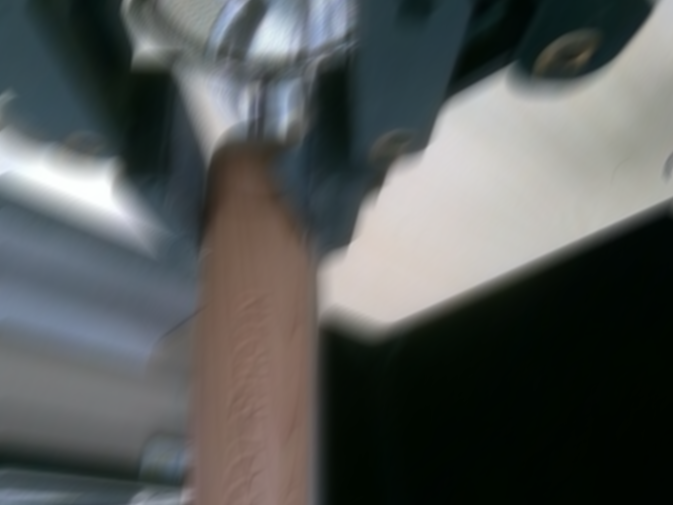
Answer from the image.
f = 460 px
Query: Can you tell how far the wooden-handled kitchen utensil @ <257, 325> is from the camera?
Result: It's roughly 0.088 m from the lens.
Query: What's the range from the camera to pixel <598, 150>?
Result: 0.441 m, roughly.
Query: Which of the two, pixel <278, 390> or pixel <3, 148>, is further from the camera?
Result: Looks like pixel <3, 148>.
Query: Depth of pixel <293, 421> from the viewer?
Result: 0.086 m.
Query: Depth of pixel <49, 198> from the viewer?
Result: 0.450 m or so.
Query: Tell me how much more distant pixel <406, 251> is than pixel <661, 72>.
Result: My estimate is 0.180 m.
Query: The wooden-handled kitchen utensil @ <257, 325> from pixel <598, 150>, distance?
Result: Just about 0.451 m.
